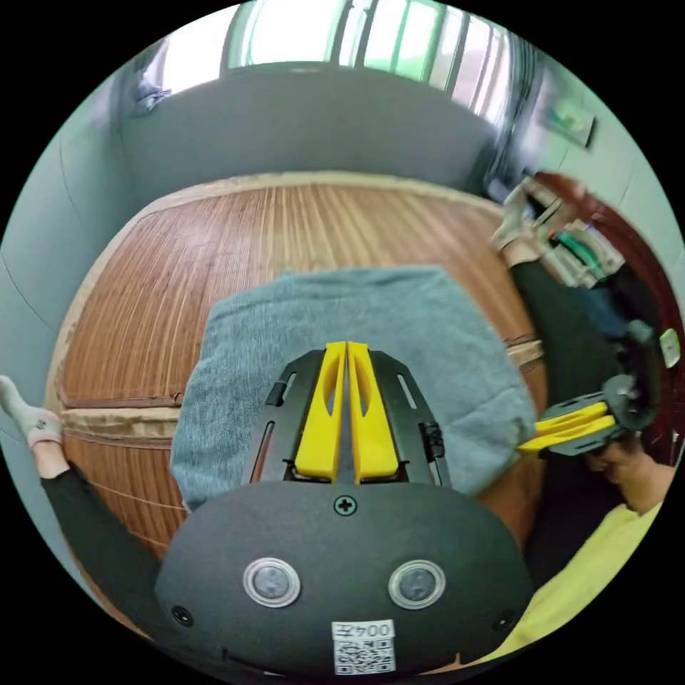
between the surface at (314, 363) and the surface at (303, 434) which is further from camera surface at (314, 363)
Find the distance between the surface at (499, 376) and the camera. Answer in inches. 9.2
What's the range from the camera to the surface at (488, 497)? Answer in inches. 6.4
So how far away from us is the surface at (188, 345) in this picture? Answer in inches. 9.0
